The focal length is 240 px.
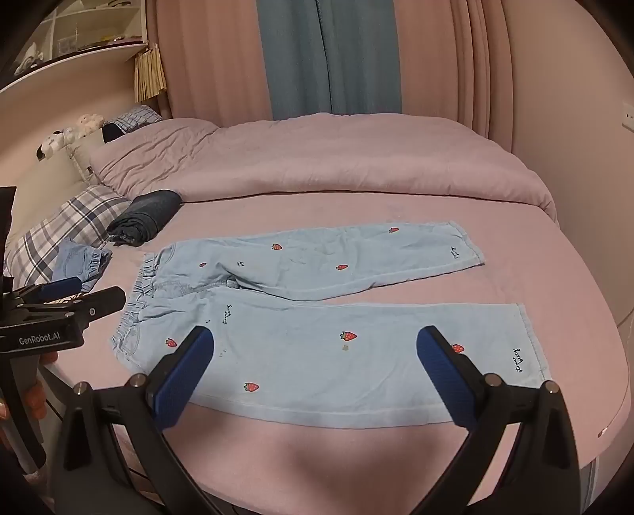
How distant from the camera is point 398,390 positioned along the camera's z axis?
22.0cm

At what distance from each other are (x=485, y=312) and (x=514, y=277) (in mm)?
115

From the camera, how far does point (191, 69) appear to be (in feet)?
3.215

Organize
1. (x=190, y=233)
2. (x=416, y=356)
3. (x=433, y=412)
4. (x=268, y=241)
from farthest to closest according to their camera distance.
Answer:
(x=190, y=233)
(x=268, y=241)
(x=416, y=356)
(x=433, y=412)

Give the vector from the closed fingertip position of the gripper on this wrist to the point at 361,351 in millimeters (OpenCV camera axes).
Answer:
(47, 70, 135)

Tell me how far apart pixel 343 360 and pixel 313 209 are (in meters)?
0.369

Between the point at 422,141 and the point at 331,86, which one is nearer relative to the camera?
the point at 422,141

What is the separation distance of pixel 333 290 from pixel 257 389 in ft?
0.584

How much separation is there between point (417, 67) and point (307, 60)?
1.800 ft

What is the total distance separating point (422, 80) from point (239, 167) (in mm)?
998

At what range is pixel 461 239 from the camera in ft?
1.325

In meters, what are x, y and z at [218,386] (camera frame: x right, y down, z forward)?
(-0.122, 0.151, 0.246)

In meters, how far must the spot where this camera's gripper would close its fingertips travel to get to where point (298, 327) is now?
0.183

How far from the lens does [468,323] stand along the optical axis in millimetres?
278

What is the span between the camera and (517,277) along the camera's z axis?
31.9cm

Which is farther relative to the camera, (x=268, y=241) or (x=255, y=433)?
(x=268, y=241)

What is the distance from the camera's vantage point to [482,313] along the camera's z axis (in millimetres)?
285

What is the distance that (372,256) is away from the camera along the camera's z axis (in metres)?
0.401

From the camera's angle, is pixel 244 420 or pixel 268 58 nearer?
pixel 244 420

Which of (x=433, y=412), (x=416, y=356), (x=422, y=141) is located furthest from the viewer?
(x=422, y=141)

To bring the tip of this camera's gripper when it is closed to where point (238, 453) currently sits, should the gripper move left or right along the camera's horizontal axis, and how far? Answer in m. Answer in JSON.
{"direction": "left", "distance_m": 0.087}

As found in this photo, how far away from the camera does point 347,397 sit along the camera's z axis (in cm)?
22.4

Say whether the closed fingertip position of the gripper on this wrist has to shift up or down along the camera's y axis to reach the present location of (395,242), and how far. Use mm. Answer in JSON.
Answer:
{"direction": "up", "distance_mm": 67}

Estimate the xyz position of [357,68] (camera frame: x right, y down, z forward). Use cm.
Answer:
(18.2, -93.6, 90.9)

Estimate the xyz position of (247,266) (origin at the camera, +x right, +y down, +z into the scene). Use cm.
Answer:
(-12.1, 1.1, 39.8)

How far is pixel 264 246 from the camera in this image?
1.438ft

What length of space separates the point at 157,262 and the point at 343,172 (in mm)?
468
